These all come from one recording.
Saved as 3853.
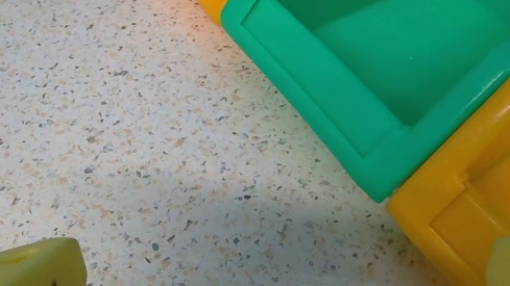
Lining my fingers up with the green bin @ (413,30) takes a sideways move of 8.1 centimetres to the right.
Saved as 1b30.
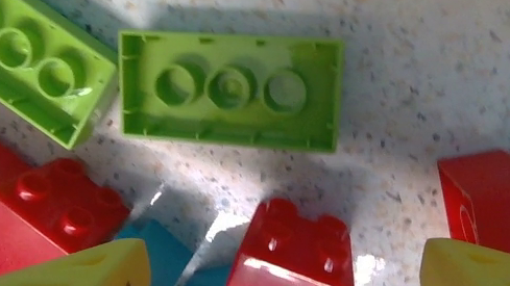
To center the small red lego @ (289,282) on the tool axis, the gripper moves 0.2 centimetres to the right and 1.6 centimetres down.
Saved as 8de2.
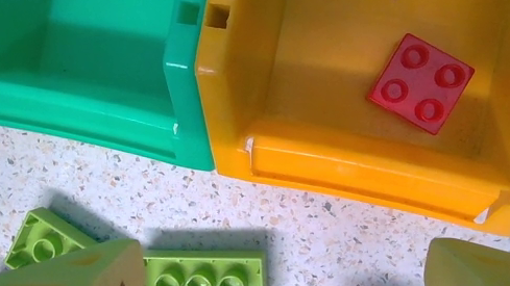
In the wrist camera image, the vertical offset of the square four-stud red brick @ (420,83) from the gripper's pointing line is 0.7 centimetres up.
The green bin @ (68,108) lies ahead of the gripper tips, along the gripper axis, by 8.1 centimetres.
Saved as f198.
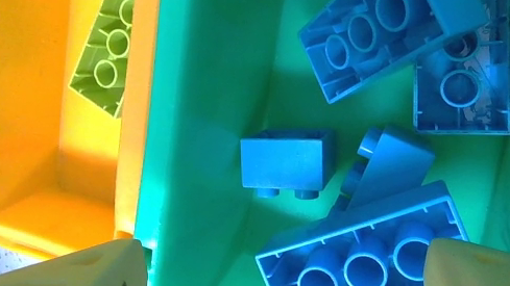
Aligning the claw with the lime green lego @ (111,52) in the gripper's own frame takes 7.9 centimetres to the left and 1.2 centimetres up.
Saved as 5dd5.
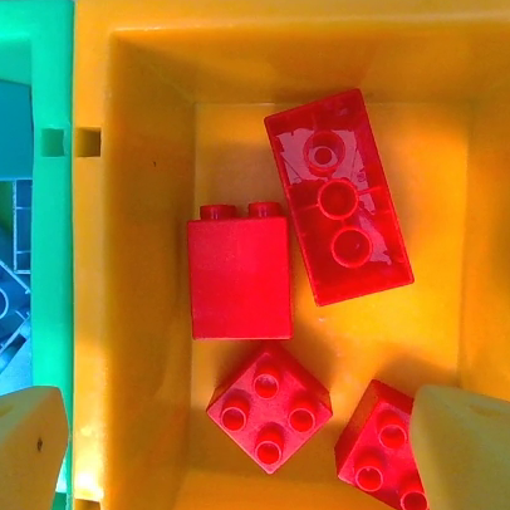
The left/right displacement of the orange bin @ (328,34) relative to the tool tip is 2.0 centimetres to the right.
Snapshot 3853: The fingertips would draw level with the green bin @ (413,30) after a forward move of 17.7 centimetres.
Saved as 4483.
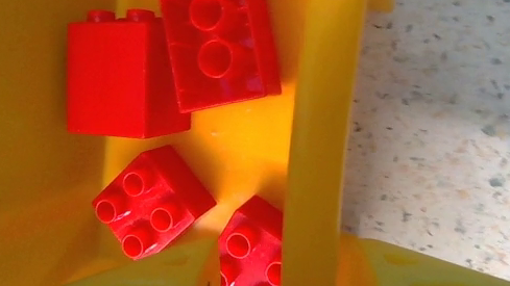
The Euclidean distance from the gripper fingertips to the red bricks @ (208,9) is 8.1 centimetres.
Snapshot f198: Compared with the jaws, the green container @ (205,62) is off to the left.
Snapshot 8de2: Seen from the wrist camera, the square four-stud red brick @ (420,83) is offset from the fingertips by 5.6 centimetres to the right.
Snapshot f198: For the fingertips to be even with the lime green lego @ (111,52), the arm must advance 11.2 centimetres.
